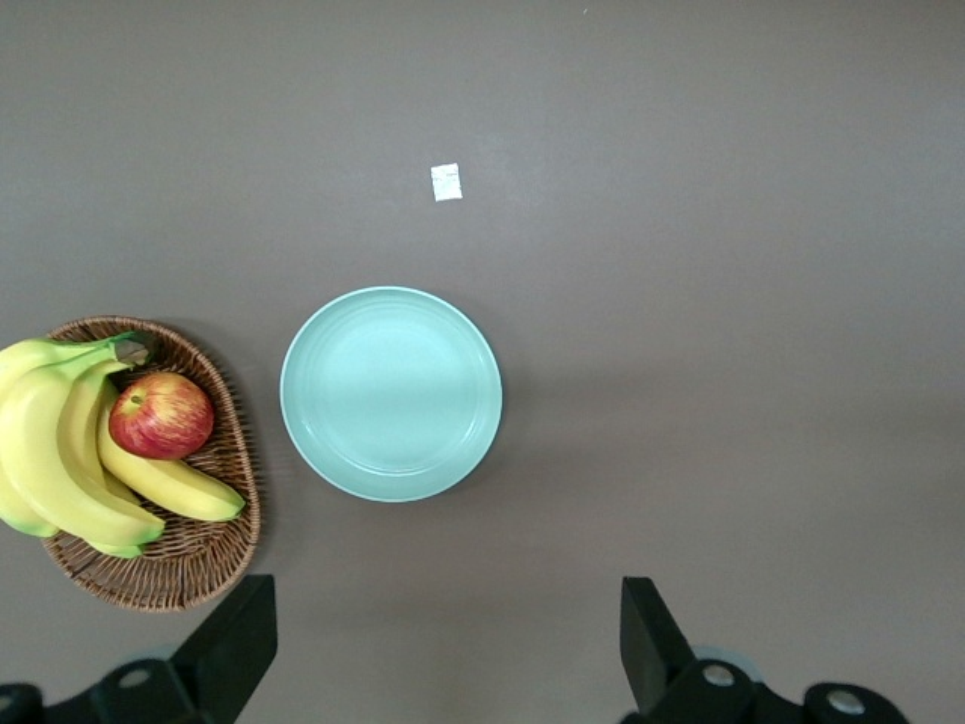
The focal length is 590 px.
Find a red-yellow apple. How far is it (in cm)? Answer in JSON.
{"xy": [159, 415], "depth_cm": 47.1}
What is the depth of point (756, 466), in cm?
56.5
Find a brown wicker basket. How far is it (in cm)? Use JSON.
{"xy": [196, 567], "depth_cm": 55.5}
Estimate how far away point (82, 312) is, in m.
0.532
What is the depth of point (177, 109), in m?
0.504
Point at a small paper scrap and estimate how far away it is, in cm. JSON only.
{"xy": [445, 181], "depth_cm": 51.7}
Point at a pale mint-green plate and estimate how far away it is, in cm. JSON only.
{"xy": [391, 394], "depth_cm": 54.6}
